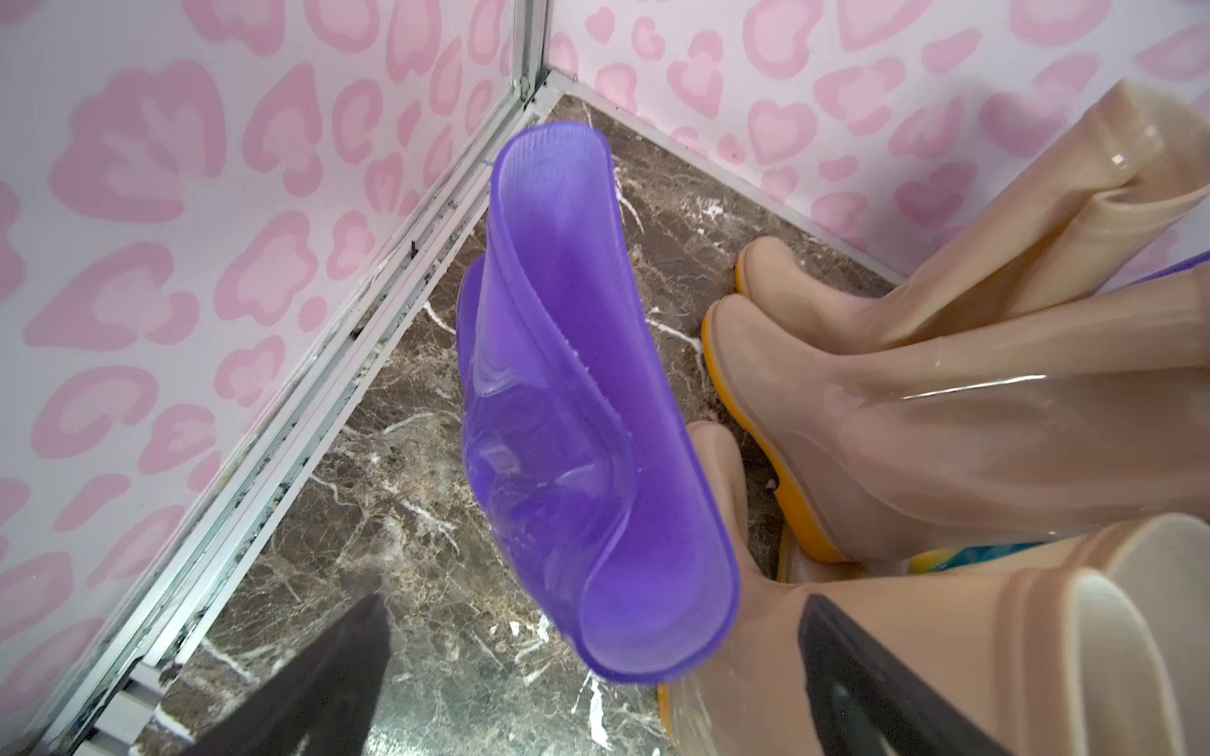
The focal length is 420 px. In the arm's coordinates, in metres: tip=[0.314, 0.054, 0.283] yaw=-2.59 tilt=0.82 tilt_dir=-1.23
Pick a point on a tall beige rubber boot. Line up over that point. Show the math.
Tall beige rubber boot: pixel (1027, 429)
Going straight down, the gripper lands at: (520, 553)
Gap right in the image ≈ 0.295 m
Gap up in the image ≈ 0.072 m
Image right, in the arm's axes = (cos(yaw), sin(yaw)) = (cos(-2.59), sin(-2.59)) = (-0.852, -0.524)
Image up, in the arm's axes = (-sin(yaw), cos(yaw)) = (0.524, -0.852)
Move = gap right × image right + gap up × image up = 0.295 × (-0.852, -0.524) + 0.072 × (0.524, -0.852) = (-0.214, -0.216) m
New position = tip + move = (0.314, 0.054) + (-0.214, -0.216) = (0.100, -0.162) m
Length of the move = √((-0.214)² + (-0.216)²) = 0.304 m
Already lined up (within 0.02 m)? 0.304 ≥ 0.02, so no
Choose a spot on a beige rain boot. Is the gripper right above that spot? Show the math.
Beige rain boot: pixel (1052, 253)
Going straight down, the gripper lands at: (520, 553)
Gap right in the image ≈ 0.274 m
Gap up in the image ≈ 0.154 m
Image right, in the arm's axes = (cos(yaw), sin(yaw)) = (cos(-2.59), sin(-2.59)) = (-0.852, -0.524)
Image up, in the arm's axes = (-sin(yaw), cos(yaw)) = (0.524, -0.852)
Move = gap right × image right + gap up × image up = 0.274 × (-0.852, -0.524) + 0.154 × (0.524, -0.852) = (-0.153, -0.275) m
New position = tip + move = (0.314, 0.054) + (-0.153, -0.275) = (0.161, -0.221) m
Length of the move = √((-0.153)² + (-0.275)²) = 0.315 m
Lined up (within 0.02 m)? 0.315 ≥ 0.02, so no
